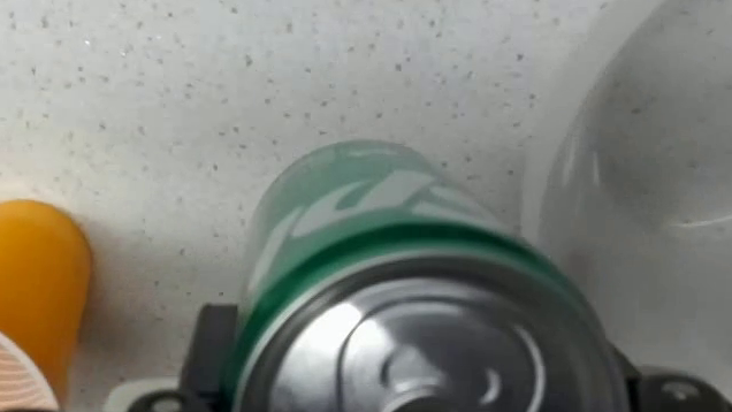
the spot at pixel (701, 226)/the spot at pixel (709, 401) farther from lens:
the spot at pixel (701, 226)
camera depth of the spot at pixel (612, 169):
14.2 inches
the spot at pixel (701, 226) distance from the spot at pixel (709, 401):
10.3 inches
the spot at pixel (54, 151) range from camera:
13.5 inches
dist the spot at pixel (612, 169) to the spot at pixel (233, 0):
6.5 inches
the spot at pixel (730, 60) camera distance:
13.8 inches
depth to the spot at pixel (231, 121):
13.5 inches
